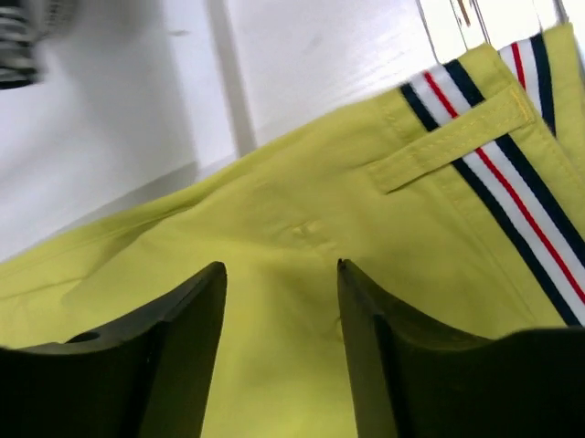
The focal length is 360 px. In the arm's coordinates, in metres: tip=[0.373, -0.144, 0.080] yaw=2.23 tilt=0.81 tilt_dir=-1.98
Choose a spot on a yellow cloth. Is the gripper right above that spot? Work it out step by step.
Yellow cloth: at (360, 186)
Spot straight below the gripper: (312, 249)
Offset right in the picture ≈ 0.022 m
Offset up in the picture ≈ 0.031 m
Picture right, in the arm's axes = (cos(yaw), sin(yaw)) = (cos(2.23), sin(2.23)) = (-0.612, 0.790)
Picture up, in the arm's axes = (-sin(yaw), cos(yaw)) = (-0.790, -0.612)
Move = offset right × picture right + offset up × picture up = 0.022 × (-0.612, 0.790) + 0.031 × (-0.790, -0.612) = (-0.038, -0.002) m
Goal = tip + move = (0.373, -0.144) + (-0.038, -0.002) = (0.335, -0.146) m
Distance to move = √((-0.038)² + (-0.002)²) = 0.038 m
Lined up (within 0.02 m)? 0.038 ≥ 0.02, so no
